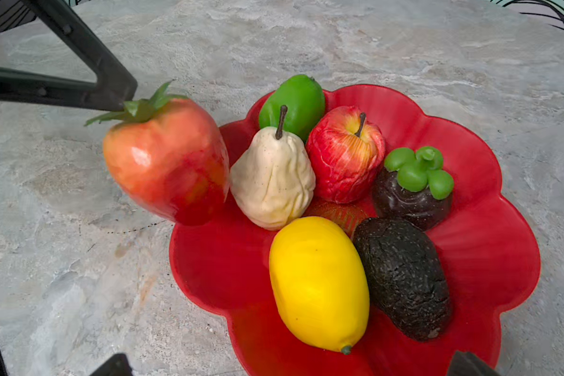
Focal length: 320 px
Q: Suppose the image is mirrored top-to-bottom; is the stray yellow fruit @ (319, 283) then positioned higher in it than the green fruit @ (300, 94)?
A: yes
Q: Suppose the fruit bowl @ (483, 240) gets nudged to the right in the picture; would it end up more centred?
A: no
